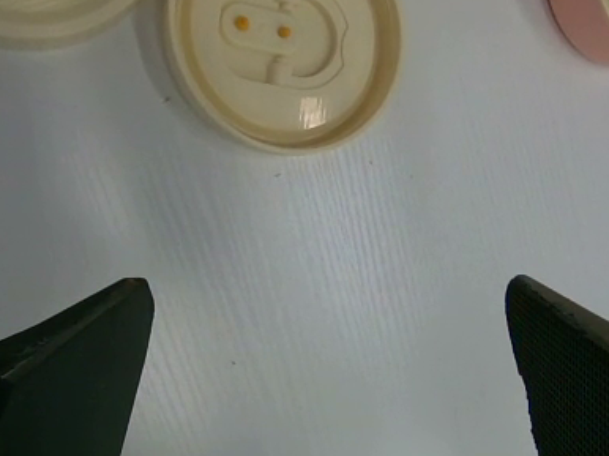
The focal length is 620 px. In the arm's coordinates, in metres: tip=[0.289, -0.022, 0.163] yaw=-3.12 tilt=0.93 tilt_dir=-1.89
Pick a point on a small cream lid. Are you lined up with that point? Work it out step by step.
Small cream lid: at (284, 24)
Going straight down, the gripper lands at: (197, 253)
Error right in the image ≈ 0.040 m
Error up in the image ≈ 0.108 m
Image right, in the arm's axes = (cos(yaw), sin(yaw)) = (cos(-3.12), sin(-3.12)) = (-1.000, -0.022)
Image up, in the arm's axes = (-sin(yaw), cos(yaw)) = (0.022, -1.000)
Move = error right × image right + error up × image up = 0.040 × (-1.000, -0.022) + 0.108 × (0.022, -1.000) = (-0.038, -0.109) m
Goal = tip + move = (0.289, -0.022) + (-0.038, -0.109) = (0.251, -0.131) m
Length of the move = √((-0.038)² + (-0.109)²) = 0.115 m
Lined up (within 0.02 m)? 0.115 ≥ 0.02, so no
